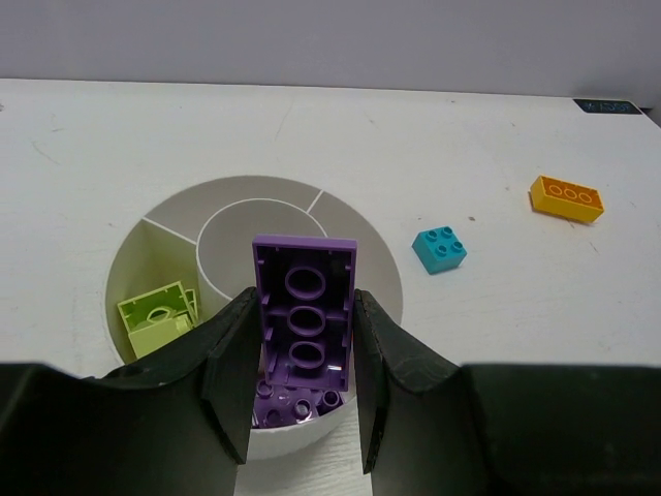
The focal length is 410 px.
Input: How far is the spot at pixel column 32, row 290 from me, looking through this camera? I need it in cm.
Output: 27.8 centimetres.
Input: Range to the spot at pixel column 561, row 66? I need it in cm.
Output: 53.8 centimetres.
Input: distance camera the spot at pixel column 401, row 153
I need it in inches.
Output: 17.2 inches.
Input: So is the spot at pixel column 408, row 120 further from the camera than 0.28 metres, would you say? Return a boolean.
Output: True
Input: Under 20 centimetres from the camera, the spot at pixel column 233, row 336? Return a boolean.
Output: True
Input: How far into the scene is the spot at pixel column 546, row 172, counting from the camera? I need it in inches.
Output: 18.2 inches.
